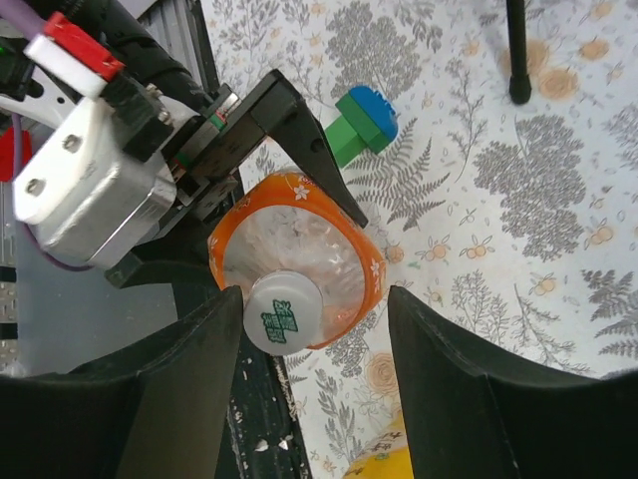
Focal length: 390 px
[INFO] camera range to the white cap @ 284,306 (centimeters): 14.6
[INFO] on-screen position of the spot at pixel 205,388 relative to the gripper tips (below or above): below
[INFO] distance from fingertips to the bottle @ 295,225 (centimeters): 5.2
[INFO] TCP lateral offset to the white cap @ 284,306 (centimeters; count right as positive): -1.2
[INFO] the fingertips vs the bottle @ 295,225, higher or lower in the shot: lower
